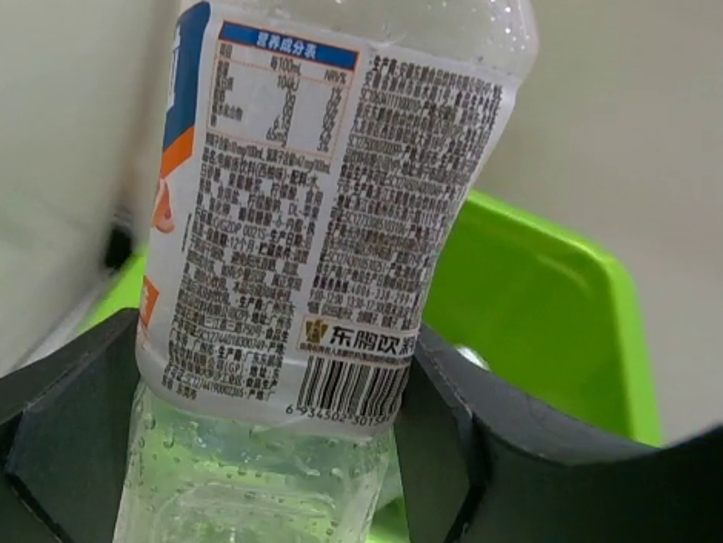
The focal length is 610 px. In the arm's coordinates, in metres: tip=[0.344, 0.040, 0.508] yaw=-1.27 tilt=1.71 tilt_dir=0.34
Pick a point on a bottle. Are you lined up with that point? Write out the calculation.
Bottle: pixel (354, 49)
Spot straight below the gripper: (265, 324)
Error right in the image ≈ -0.003 m
Error up in the image ≈ 0.001 m
Image right, in the arm's axes = (cos(yaw), sin(yaw)) = (cos(-1.27), sin(-1.27)) = (0.296, -0.955)
Image up, in the arm's axes = (-sin(yaw), cos(yaw)) = (0.955, 0.296)
Move = error right × image right + error up × image up = -0.003 × (0.296, -0.955) + 0.001 × (0.955, 0.296) = (0.000, 0.003) m
Goal = tip + move = (0.344, 0.040) + (0.000, 0.003) = (0.344, 0.043) m
Distance to move = √(0.000² + 0.003²) = 0.003 m
Lined up (within 0.02 m)? 0.003 < 0.02, so yes
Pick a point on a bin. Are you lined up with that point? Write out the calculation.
Bin: pixel (539, 300)
Spot straight below the gripper: (265, 324)
Error right in the image ≈ 0.250 m
Error up in the image ≈ 0.222 m
Image right, in the arm's axes = (cos(yaw), sin(yaw)) = (cos(-1.27), sin(-1.27)) = (0.296, -0.955)
Image up, in the arm's axes = (-sin(yaw), cos(yaw)) = (0.955, 0.296)
Move = error right × image right + error up × image up = 0.250 × (0.296, -0.955) + 0.222 × (0.955, 0.296) = (0.286, -0.173) m
Goal = tip + move = (0.344, 0.040) + (0.286, -0.173) = (0.630, -0.133) m
Distance to move = √(0.286² + (-0.173)²) = 0.334 m
Lined up (within 0.02 m)? 0.334 ≥ 0.02, so no
